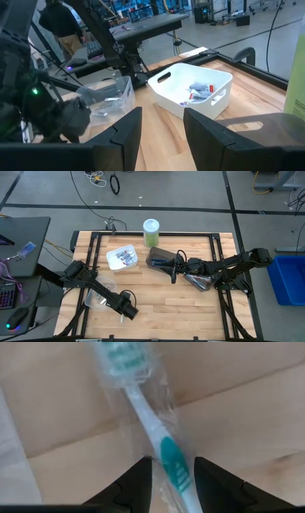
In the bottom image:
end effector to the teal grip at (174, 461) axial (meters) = 0.006
